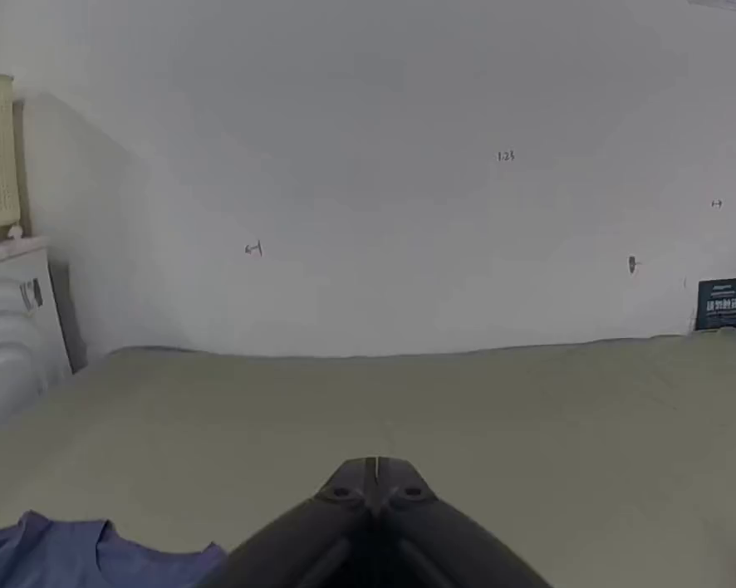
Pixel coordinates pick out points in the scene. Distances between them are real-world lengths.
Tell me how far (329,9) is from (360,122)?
297 millimetres

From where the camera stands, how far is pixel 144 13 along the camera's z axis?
1028 mm

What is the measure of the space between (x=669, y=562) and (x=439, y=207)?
88.2cm

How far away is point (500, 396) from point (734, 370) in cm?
53.4

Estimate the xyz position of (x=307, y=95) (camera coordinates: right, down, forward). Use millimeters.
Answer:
(-147, -476, 1059)

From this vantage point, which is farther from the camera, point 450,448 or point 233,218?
point 233,218

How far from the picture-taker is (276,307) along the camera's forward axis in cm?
120.3

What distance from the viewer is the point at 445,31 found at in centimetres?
99.1

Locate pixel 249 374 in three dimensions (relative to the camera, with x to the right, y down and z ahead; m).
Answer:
(-0.272, 0.186, 1.058)

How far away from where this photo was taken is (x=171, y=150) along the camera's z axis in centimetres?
112.3

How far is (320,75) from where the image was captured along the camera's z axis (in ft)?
3.425

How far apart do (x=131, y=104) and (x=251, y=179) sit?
41.2 cm

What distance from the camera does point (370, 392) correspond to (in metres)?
0.941

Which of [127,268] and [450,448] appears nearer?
[450,448]

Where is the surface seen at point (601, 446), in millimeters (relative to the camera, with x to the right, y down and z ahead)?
(362, 244, 659)

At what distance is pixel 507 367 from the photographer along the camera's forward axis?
100.3 centimetres

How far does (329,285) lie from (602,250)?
69.9cm

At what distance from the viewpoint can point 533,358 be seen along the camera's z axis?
1.033 meters

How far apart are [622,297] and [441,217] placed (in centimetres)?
52.7

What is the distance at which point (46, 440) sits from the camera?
2.382 feet

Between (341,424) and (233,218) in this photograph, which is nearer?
(341,424)
